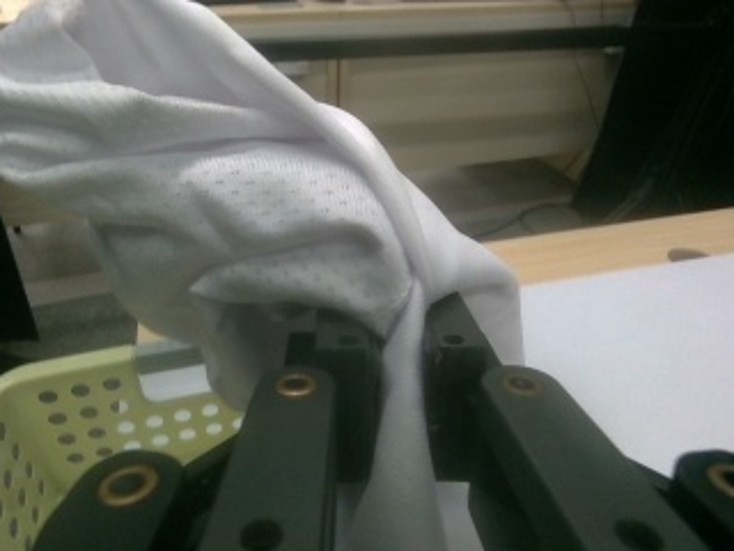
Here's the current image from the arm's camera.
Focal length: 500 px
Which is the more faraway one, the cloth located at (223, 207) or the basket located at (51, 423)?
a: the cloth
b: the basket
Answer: b
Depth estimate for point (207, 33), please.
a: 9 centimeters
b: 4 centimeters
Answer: a
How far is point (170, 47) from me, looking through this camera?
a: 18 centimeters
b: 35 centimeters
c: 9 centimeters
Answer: c
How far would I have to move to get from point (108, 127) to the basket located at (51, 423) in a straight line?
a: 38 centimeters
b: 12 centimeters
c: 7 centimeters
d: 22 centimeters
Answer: d
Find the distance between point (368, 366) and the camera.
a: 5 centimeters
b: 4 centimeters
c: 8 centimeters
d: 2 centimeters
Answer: c
